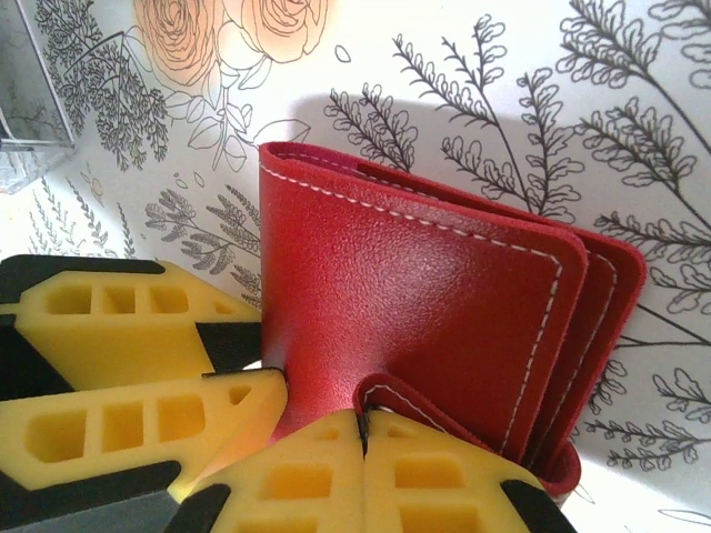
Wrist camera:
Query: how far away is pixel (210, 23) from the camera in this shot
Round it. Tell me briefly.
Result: That's 11cm.
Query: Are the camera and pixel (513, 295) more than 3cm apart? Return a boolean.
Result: True
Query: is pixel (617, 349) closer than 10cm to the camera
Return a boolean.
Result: True
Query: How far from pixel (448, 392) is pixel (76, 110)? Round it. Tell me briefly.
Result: My estimate is 18cm.
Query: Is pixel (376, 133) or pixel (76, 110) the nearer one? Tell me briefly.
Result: Pixel (376, 133) is closer to the camera.
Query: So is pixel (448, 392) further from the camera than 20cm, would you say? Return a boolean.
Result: False
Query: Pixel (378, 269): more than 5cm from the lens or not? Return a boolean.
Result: True
